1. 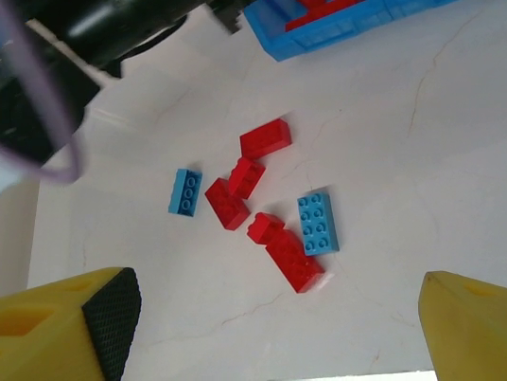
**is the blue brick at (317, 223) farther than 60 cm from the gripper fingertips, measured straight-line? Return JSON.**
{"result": false}

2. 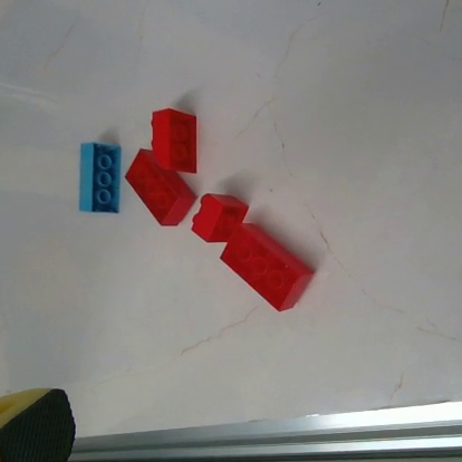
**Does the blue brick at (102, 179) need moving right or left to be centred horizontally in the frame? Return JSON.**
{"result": "right"}

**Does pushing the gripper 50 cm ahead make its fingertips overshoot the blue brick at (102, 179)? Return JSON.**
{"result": true}

